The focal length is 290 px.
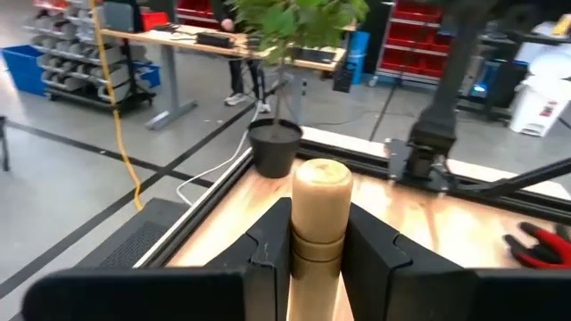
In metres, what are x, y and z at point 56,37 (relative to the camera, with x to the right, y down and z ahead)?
(-1.959, -1.069, 2.420)

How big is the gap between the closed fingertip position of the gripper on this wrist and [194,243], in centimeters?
39.7

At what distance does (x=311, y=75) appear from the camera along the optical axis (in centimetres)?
427.6

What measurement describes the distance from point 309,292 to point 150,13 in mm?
2687

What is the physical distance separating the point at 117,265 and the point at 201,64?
423.1 centimetres

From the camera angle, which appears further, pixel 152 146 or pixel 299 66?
pixel 152 146

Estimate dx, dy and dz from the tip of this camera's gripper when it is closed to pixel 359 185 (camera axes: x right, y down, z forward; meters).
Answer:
(0.147, 0.031, 0.528)

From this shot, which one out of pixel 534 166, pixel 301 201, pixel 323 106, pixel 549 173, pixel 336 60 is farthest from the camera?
pixel 323 106

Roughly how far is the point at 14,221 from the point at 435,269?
210.7 cm

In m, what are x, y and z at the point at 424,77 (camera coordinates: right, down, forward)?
(2.006, -1.266, 4.224)

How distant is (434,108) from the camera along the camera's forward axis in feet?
1.890

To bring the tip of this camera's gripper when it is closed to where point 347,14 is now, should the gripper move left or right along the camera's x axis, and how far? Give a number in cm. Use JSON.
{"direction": "right", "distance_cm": 9.2}

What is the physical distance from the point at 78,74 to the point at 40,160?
941mm

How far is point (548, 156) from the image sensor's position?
112.42 inches

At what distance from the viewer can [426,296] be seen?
1.79 inches

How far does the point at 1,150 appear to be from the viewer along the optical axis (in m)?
1.896

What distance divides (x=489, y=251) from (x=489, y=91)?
3823 mm

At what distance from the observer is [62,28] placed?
2.381 m

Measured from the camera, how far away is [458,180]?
0.642 m

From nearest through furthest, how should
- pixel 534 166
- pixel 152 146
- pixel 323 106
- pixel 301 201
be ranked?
pixel 301 201, pixel 152 146, pixel 534 166, pixel 323 106

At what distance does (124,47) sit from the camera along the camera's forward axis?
2519 millimetres

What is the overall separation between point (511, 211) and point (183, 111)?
110.19 inches

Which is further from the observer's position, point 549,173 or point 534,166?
point 534,166

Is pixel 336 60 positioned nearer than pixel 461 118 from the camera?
Yes

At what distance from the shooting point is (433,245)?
501mm

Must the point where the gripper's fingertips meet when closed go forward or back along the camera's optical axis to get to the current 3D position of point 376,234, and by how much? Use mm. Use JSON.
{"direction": "back", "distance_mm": 36}

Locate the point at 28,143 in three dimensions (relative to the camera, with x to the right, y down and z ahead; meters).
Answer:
(-1.970, -0.152, 2.166)
